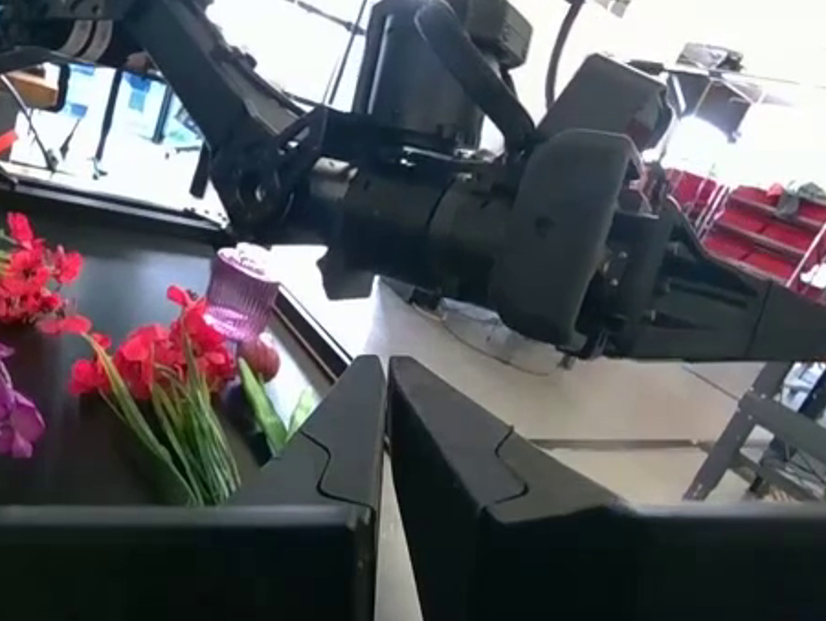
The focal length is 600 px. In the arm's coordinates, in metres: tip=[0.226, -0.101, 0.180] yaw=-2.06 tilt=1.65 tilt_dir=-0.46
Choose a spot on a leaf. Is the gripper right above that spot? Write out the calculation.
Leaf: at (267, 419)
Where the gripper would land: below the image
Offset right in the image: about -0.003 m
Offset up in the image: about 0.276 m
Image right, in the arm's axes = (cos(yaw), sin(yaw)) = (cos(-2.06), sin(-2.06)) = (-0.470, -0.883)
Image up, in the arm's axes = (-sin(yaw), cos(yaw)) = (0.883, -0.470)
Move = offset right * image right + offset up * image up = -0.003 * (-0.470, -0.883) + 0.276 * (0.883, -0.470) = (0.245, -0.127) m
Goal = tip + move = (0.226, -0.101) + (0.245, -0.127) = (0.471, -0.228) m
Length of the move = sqrt(0.245^2 + (-0.127)^2) = 0.276 m
Lined up (within 0.02 m)? 0.276 >= 0.02, so no
